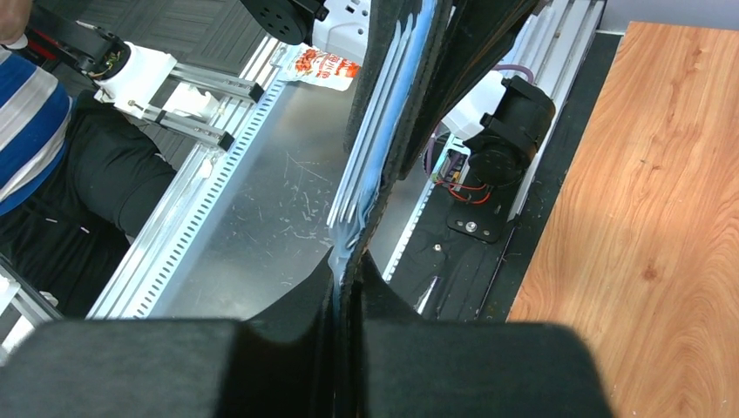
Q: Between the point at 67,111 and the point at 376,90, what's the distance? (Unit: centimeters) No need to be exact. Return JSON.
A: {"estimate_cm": 107}
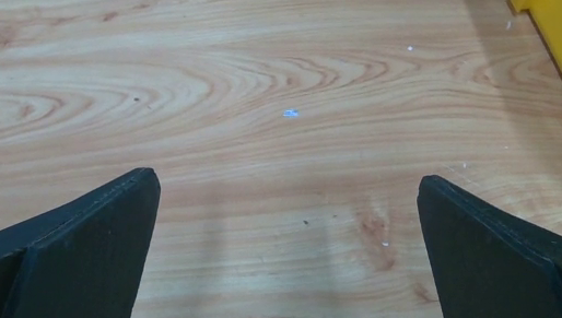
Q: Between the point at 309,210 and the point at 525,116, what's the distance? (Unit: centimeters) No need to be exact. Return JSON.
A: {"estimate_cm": 13}
